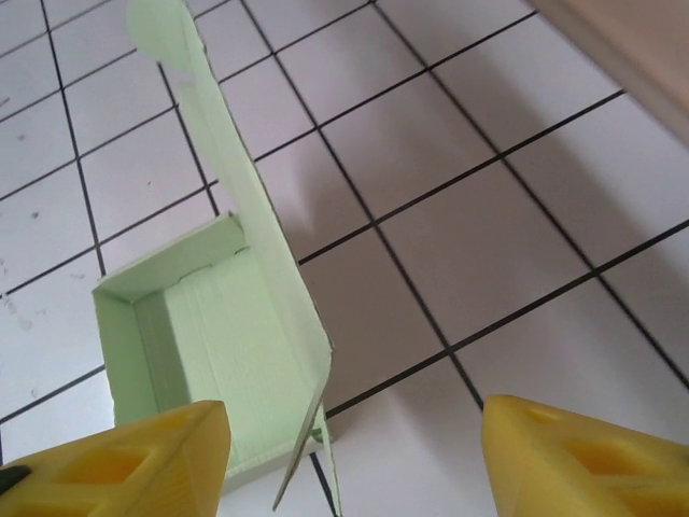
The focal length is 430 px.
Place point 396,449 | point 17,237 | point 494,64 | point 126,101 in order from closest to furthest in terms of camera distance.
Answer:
point 396,449 → point 494,64 → point 17,237 → point 126,101

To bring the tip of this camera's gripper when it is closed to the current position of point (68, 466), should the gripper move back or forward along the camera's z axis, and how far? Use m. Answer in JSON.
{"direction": "back", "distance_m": 0.028}

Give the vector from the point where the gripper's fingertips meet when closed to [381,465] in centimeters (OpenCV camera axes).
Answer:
(1.9, 8.0, 14.7)

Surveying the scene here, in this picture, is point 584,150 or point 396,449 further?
point 584,150

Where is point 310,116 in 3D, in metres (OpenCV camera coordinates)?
(-0.027, -0.119, 0.345)

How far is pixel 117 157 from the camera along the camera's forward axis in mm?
372

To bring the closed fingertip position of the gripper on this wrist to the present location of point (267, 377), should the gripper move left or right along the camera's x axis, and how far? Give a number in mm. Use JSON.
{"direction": "left", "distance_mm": 51}

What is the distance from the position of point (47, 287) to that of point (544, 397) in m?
0.364

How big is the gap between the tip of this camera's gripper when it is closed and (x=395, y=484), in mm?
169

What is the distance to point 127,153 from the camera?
0.371m

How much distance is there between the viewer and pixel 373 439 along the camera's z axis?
0.246 m

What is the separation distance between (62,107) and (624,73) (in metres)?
0.490

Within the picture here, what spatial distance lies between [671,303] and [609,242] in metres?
0.046

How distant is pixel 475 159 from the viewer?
30.0cm

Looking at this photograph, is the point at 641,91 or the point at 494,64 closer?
the point at 641,91

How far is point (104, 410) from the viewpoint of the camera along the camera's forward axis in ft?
0.935

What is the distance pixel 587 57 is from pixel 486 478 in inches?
11.83

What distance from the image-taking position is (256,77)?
37.4 centimetres

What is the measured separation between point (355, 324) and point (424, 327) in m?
0.044

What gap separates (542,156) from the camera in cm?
29.0

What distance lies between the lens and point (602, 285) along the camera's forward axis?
252mm

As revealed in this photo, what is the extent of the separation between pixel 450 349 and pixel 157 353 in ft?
0.646

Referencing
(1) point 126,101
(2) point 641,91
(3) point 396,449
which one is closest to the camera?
(3) point 396,449

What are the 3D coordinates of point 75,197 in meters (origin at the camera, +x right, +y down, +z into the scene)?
(-0.232, -0.056, 0.364)

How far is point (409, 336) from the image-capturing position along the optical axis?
10.37 inches

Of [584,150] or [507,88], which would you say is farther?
[507,88]

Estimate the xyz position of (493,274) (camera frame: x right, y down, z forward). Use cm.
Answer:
(9.4, 0.7, 26.8)
